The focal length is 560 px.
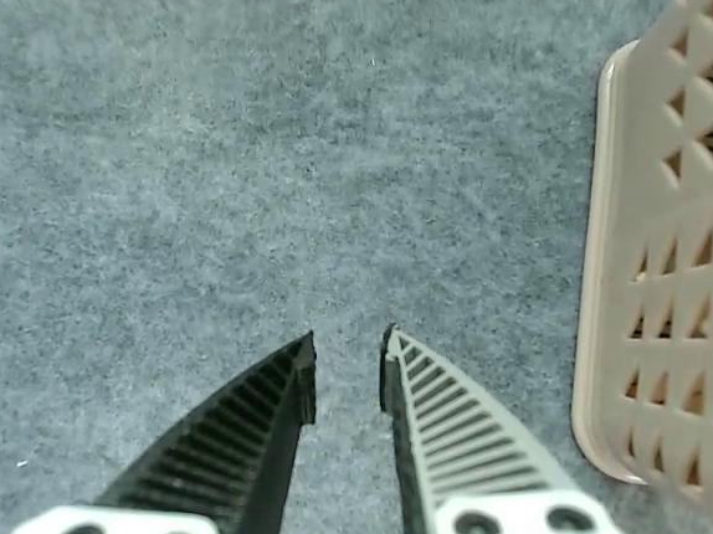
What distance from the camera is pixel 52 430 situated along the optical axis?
18.6 cm

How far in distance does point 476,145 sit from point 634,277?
0.067 metres

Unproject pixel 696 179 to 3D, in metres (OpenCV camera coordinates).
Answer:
(0.075, -0.019, 0.126)

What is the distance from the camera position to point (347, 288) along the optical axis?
0.187 m

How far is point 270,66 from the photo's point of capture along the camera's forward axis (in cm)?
19.9

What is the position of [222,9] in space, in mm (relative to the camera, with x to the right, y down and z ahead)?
(-48, -93, 203)

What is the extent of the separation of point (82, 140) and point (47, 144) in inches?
0.51

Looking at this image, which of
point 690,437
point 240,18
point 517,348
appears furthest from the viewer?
point 240,18

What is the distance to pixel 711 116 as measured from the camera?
0.123m

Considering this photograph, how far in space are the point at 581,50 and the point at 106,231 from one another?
0.175m

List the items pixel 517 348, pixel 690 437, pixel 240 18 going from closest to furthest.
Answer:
pixel 690 437, pixel 517 348, pixel 240 18

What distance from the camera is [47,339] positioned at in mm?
190

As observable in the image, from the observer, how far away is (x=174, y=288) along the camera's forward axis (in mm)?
190

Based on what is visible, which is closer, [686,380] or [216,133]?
[686,380]

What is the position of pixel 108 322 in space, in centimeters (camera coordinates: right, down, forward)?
(-8.4, 1.9, 19.0)

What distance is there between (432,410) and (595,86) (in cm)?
14.4

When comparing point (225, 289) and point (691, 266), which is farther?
point (225, 289)

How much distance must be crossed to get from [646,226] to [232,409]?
115mm

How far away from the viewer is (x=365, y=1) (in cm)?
20.0

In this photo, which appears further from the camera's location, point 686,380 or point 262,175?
point 262,175

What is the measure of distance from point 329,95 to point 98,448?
0.143m

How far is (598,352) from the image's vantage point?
172mm

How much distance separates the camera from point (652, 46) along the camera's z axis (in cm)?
15.8
